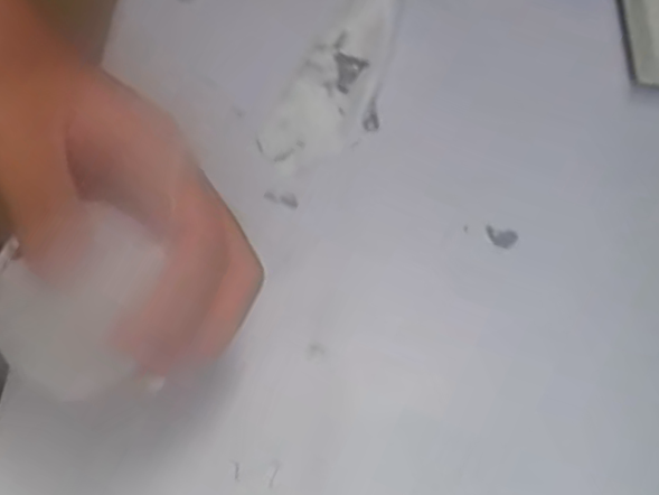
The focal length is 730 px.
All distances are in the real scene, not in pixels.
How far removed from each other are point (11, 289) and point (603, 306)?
0.28 metres

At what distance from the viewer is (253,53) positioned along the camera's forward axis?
35.6 cm

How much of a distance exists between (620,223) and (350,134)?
13.9 cm

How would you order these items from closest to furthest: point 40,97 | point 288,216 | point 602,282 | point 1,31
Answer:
1. point 40,97
2. point 1,31
3. point 288,216
4. point 602,282

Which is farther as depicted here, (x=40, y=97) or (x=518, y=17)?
(x=518, y=17)

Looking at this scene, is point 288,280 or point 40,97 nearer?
point 40,97

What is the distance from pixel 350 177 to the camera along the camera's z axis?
1.104 ft

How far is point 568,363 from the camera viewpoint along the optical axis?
1.250 feet

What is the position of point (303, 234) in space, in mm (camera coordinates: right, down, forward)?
(-12, -6, 329)

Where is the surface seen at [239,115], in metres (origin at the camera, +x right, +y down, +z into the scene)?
(-0.043, -0.062, 0.346)

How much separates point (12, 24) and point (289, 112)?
138mm

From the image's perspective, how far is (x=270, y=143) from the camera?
33.6cm

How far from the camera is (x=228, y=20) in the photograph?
1.195 feet

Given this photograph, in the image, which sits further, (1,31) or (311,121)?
(311,121)

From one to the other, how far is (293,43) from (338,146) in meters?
0.06

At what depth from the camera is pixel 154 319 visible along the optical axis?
22.1cm

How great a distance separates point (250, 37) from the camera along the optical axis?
14.15 inches

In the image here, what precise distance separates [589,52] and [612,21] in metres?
0.03

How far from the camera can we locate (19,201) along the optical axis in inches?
7.70

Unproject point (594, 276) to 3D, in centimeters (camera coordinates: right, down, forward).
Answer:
(13.0, 1.4, 37.7)

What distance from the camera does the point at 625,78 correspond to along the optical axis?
0.37m

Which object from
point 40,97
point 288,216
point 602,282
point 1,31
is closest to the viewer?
point 40,97

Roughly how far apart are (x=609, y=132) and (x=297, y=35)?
15.7cm
